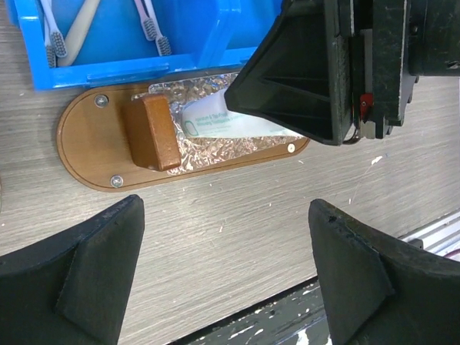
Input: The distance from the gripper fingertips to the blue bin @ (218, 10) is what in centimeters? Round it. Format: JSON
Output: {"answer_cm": 18}
